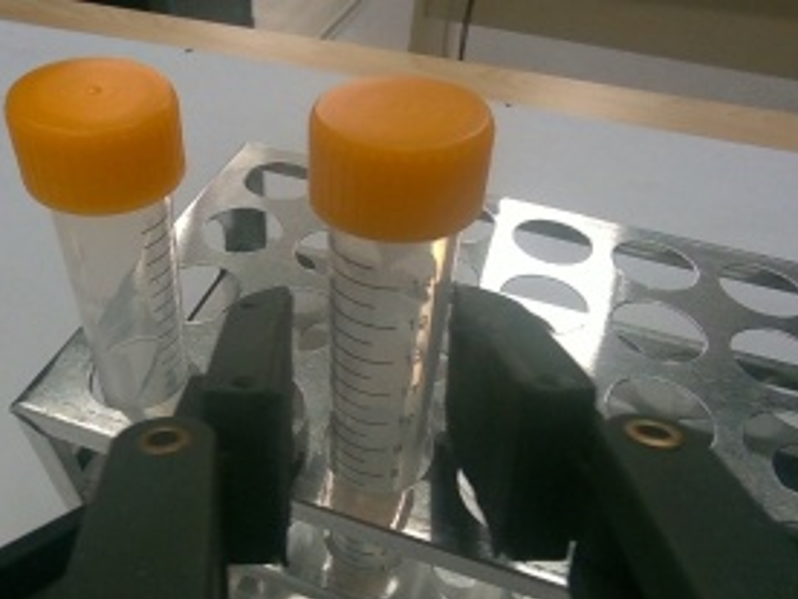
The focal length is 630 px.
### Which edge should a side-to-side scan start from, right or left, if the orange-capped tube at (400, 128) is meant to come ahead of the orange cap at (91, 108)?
right

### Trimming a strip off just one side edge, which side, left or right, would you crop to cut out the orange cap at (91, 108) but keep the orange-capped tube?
left

